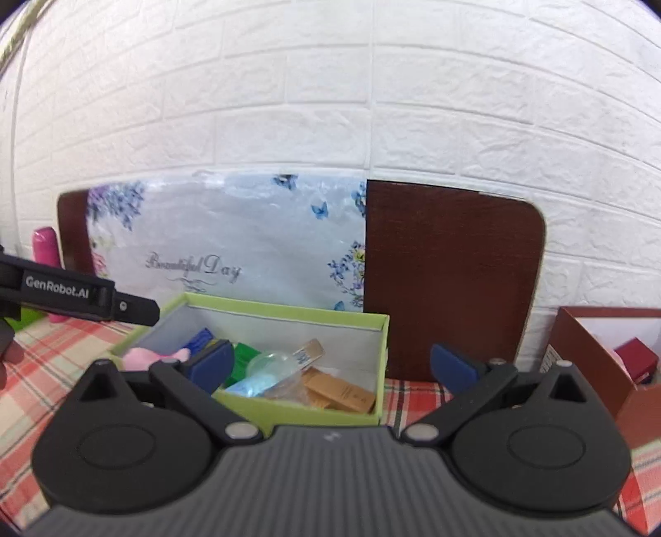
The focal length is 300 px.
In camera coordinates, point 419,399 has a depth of 0.32 metres.
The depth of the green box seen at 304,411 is 0.21 metres.
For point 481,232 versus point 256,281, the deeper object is point 256,281.
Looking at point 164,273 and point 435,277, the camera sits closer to point 435,277.
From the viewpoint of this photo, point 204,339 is 0.37 metres away.
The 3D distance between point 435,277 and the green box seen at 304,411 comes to 0.20 metres.
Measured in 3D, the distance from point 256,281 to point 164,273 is 0.16 metres.
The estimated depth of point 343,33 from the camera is 0.28 metres.
